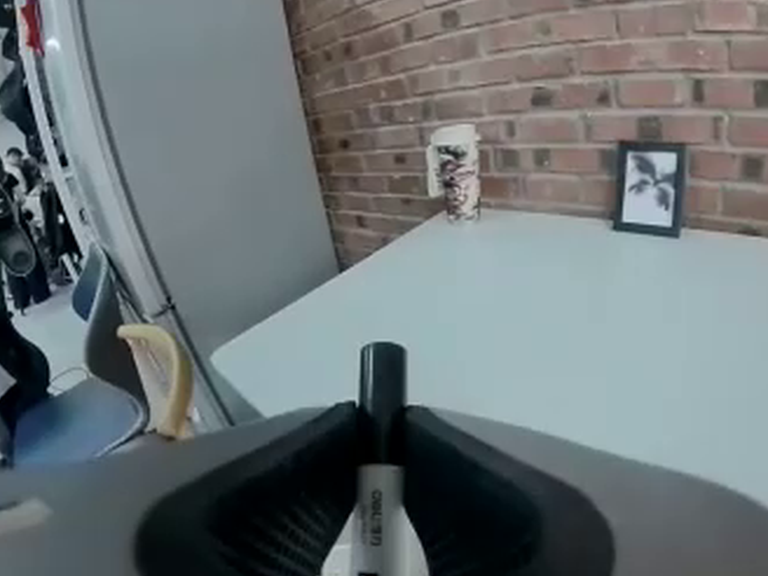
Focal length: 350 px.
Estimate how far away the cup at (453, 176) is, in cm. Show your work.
Actual size ≈ 17.7 cm
Edge pixels: (453, 125), (453, 221)
Apparent size = 221 − 125 = 96 px
Depth = focal length × actual size ÷ apparent size = 350 × 17.7 ÷ 96 = 64.5 cm
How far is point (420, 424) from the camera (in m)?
0.095
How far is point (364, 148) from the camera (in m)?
0.891
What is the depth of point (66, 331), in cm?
208.4
